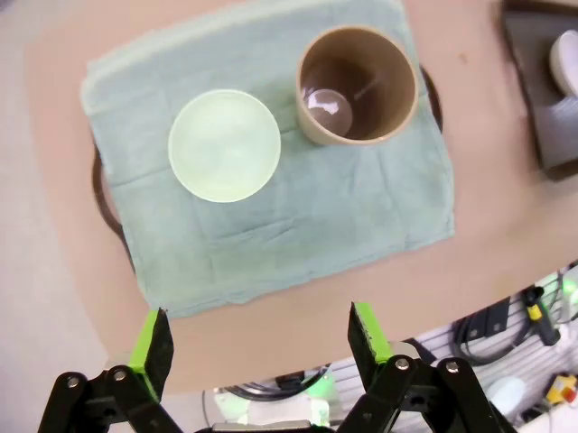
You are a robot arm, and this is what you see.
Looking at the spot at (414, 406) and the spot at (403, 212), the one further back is the spot at (403, 212).
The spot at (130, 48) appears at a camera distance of 34.7 cm.
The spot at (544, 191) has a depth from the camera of 38.6 cm.
